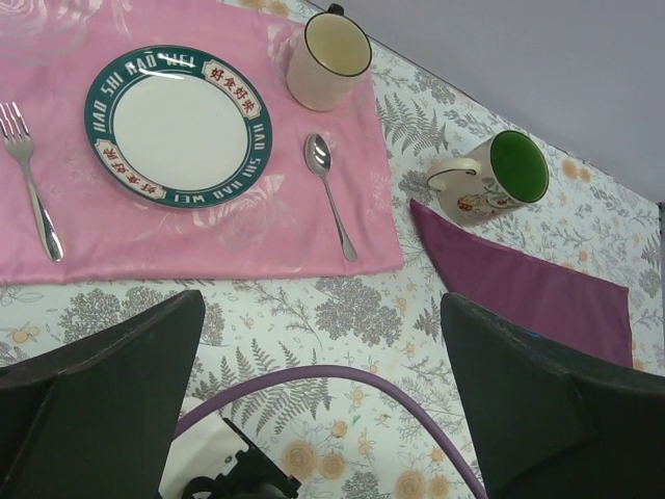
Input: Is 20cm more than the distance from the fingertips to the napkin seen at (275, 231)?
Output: no
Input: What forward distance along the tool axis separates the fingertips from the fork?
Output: about 25.6cm
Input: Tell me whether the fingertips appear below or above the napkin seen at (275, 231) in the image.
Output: below
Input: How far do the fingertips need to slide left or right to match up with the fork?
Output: 30.5cm to the left
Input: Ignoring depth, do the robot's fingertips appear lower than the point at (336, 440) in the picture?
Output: no
